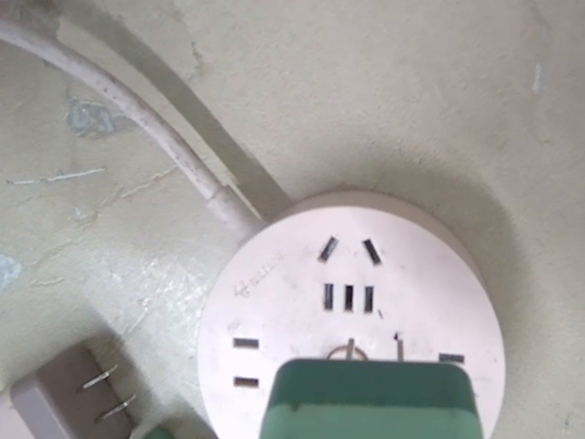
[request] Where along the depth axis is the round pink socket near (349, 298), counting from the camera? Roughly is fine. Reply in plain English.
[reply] The depth is 6 inches.
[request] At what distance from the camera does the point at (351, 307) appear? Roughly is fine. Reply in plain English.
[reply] The depth is 6 inches.
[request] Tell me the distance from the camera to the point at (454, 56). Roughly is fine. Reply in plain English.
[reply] It's roughly 7 inches from the lens.
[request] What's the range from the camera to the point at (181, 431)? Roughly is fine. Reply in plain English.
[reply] Its depth is about 9 inches.
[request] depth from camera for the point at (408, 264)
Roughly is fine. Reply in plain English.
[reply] It's 6 inches away.
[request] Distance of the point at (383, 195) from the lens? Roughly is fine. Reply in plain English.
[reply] I'd say 7 inches.
